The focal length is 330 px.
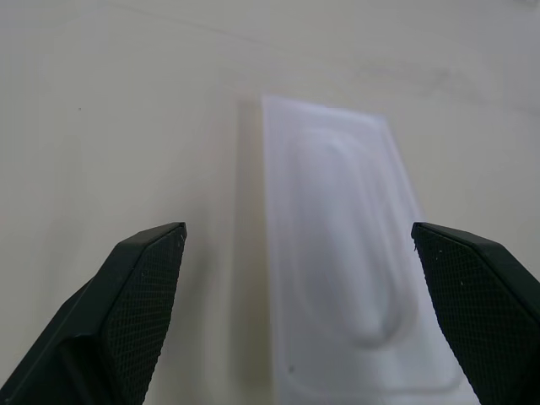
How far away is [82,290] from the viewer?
0.221ft

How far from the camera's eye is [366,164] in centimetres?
20.1

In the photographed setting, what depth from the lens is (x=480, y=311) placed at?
0.07 meters

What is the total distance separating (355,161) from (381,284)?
0.08 metres

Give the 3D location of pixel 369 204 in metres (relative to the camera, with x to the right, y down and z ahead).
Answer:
(0.055, 0.000, 0.184)

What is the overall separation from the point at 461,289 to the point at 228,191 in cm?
11.5

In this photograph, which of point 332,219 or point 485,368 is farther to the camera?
point 332,219

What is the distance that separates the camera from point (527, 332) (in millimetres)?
59

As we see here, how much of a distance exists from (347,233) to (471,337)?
97 mm

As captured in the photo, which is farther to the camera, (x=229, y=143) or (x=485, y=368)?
(x=229, y=143)

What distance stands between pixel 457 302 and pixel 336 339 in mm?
67

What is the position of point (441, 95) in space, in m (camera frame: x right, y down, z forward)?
(0.142, -0.090, 0.272)

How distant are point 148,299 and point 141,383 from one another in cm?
1.7

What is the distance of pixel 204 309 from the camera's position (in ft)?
0.43

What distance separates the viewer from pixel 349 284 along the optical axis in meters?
0.15

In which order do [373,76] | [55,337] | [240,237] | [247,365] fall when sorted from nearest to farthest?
[55,337], [247,365], [240,237], [373,76]

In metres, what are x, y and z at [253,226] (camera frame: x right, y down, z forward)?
(-0.008, 0.011, 0.158)

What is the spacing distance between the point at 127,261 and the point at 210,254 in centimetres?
7.7

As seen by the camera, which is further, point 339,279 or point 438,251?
point 339,279

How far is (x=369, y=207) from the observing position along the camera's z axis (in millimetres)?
183

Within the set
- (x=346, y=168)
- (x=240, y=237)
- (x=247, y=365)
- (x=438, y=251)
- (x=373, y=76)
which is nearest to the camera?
(x=438, y=251)

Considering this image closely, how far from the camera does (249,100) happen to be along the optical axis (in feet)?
0.69

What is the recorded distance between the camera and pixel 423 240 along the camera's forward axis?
0.10m
